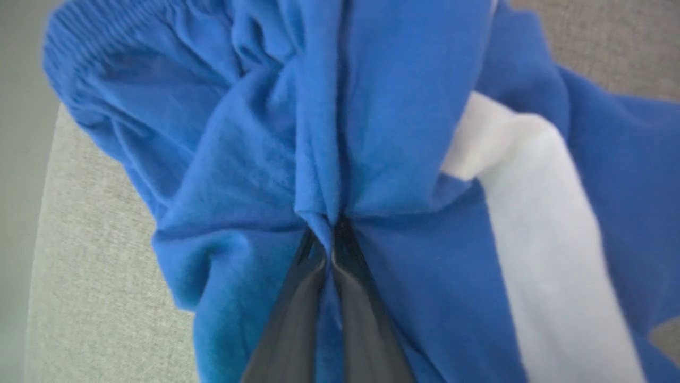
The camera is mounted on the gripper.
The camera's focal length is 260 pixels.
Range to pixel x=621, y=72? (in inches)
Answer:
Pixel x=621, y=72 sits about 5 in away.
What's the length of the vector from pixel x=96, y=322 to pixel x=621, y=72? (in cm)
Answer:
Looks like 30 cm.
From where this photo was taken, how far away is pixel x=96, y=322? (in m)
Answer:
About 0.14 m from the camera.
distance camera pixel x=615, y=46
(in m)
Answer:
0.12 m or so.
